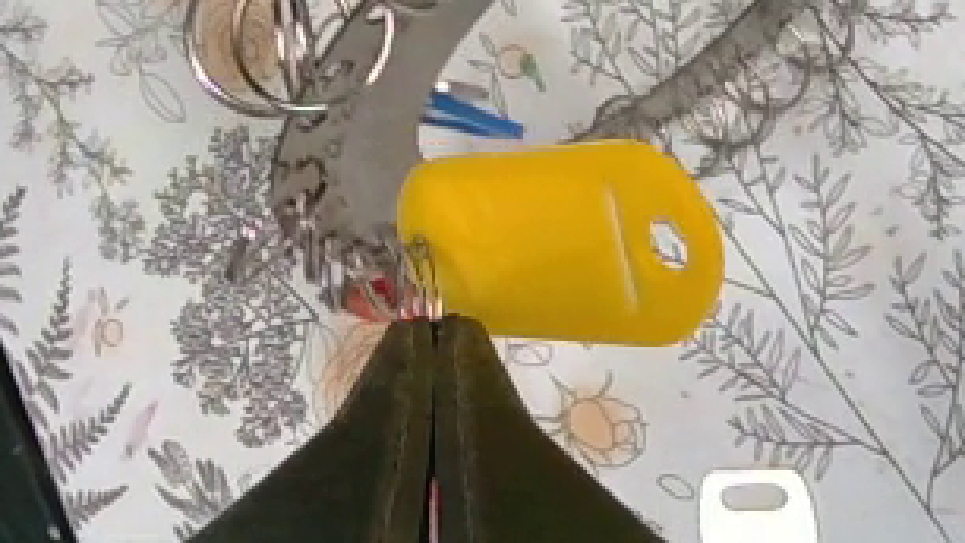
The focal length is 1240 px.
> will need to grip the yellow plastic tag, how wide is it
(A) 22 millimeters
(B) 44 millimeters
A
> Compute the depth of the yellow plastic tag in camera coordinates.
(A) 928 millimeters
(B) 253 millimeters
(C) 132 millimeters
(D) 485 millimeters
C
